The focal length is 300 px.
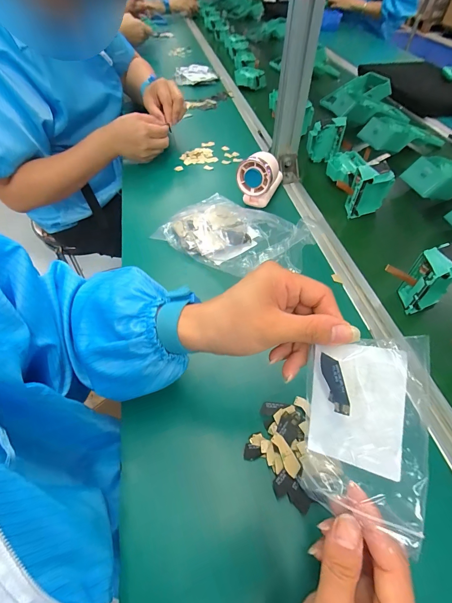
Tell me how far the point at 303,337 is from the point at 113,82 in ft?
2.415

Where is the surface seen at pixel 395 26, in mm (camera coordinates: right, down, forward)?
(801, -1300, 1435)

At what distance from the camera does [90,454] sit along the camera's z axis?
11.91 inches

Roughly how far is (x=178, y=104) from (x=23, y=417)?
61.9 centimetres

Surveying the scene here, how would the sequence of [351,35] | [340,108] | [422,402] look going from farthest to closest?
1. [351,35]
2. [340,108]
3. [422,402]

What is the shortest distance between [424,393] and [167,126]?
627 mm

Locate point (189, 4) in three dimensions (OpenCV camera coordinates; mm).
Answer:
(-183, -1480, 1514)

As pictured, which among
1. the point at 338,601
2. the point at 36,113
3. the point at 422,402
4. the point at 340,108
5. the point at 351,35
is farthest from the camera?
the point at 351,35

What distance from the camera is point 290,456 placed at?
10.85 inches

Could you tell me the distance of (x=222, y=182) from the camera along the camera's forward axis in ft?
2.057

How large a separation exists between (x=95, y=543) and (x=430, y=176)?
26.64 inches

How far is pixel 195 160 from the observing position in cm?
63.5

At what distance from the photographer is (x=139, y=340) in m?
0.244

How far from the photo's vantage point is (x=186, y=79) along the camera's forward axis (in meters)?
0.913

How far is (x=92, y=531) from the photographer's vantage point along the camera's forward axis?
0.671ft

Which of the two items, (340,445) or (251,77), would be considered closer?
(340,445)

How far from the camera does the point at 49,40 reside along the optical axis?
54.6cm

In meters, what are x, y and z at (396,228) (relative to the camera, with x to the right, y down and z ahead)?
(0.347, -0.150, 0.619)

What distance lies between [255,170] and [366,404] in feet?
1.282

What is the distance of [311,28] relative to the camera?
1.513ft

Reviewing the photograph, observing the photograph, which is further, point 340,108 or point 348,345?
point 340,108

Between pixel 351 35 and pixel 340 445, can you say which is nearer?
pixel 340 445

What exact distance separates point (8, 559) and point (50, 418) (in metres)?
0.124
